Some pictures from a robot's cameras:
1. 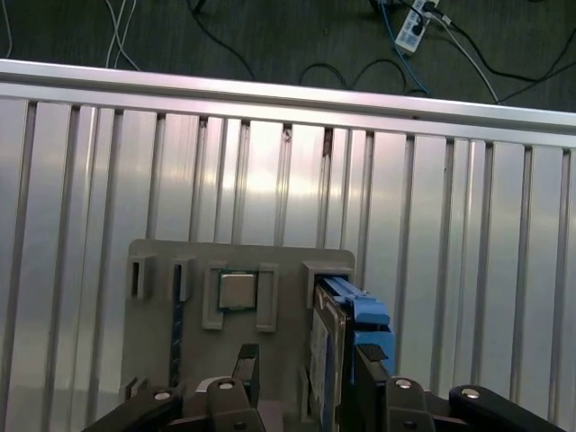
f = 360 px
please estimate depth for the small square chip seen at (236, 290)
Close to 12.5 inches.
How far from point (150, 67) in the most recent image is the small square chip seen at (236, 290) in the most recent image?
I get 43.8 inches.
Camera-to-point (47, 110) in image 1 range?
Point (47, 110) in image 1 sits about 13.1 inches away.
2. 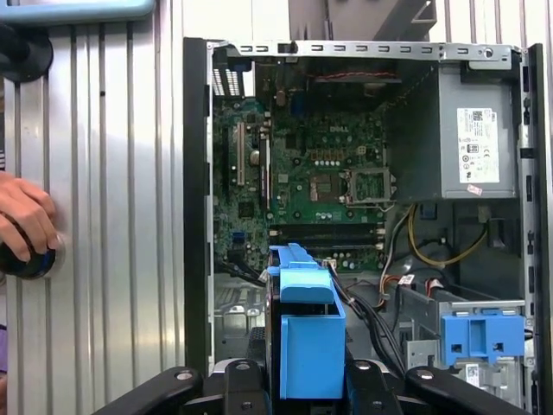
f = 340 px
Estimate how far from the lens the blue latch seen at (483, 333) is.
I'd say 13.2 inches.
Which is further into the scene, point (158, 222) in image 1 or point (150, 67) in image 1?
Point (150, 67) in image 1 is more distant.
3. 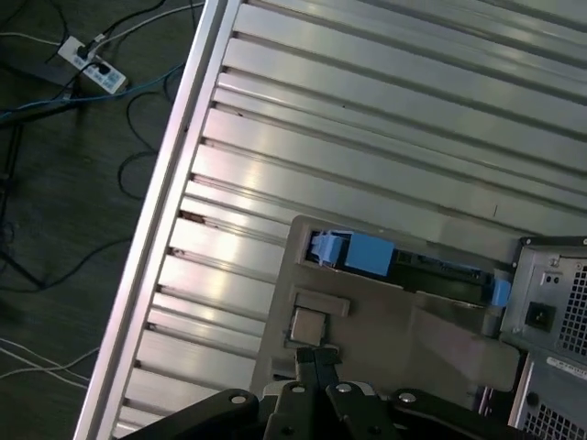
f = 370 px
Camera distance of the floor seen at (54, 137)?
About 47.7 inches.
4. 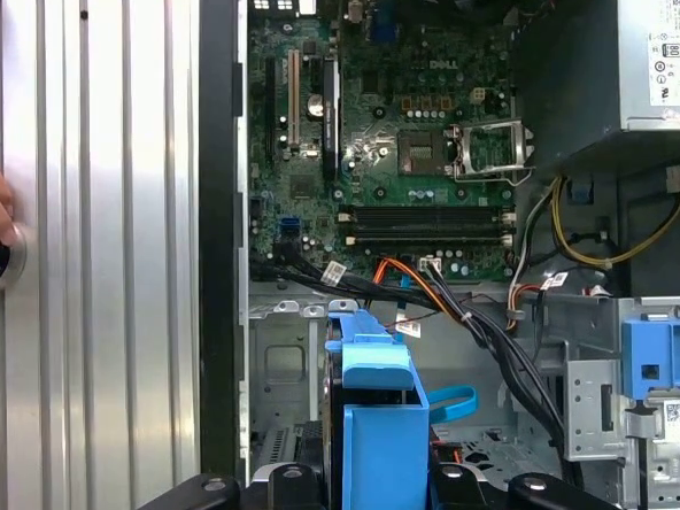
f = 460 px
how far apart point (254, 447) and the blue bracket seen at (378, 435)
Close to 11.6 inches.
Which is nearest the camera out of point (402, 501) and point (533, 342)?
Point (402, 501), it seems.
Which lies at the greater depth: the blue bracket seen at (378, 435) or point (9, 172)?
I'd go with point (9, 172).
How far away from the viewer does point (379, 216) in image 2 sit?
I'd estimate 19.2 inches.
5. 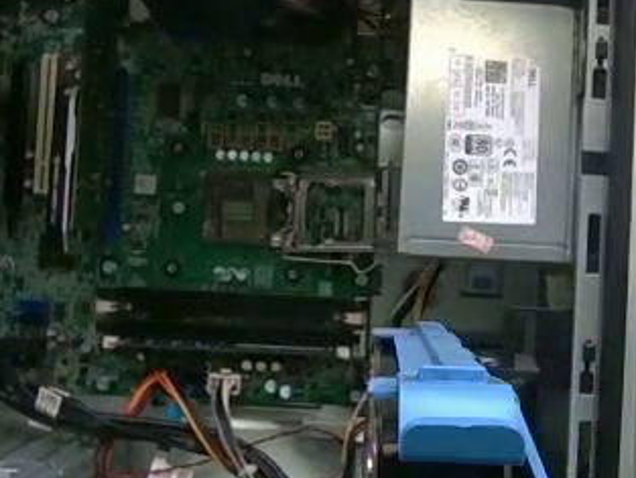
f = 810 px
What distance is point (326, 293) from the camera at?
19.8 inches from the camera.
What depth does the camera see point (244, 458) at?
Depth: 17.9 inches.
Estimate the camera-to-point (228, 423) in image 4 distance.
Depth: 9.8 inches.
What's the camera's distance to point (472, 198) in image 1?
About 13.7 inches from the camera.
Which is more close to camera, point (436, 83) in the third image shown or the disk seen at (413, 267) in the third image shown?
Going with the disk seen at (413, 267) in the third image shown.
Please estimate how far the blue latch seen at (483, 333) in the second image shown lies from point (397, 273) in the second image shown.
The distance is about 6.4 inches.
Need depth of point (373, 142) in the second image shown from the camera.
It's about 19.3 inches away.
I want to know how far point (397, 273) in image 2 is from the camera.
It's 19.4 inches away.
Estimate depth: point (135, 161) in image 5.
Around 20.3 inches.
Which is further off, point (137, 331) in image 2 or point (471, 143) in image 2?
It's point (137, 331) in image 2.
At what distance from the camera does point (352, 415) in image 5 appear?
It's 19.5 inches away.
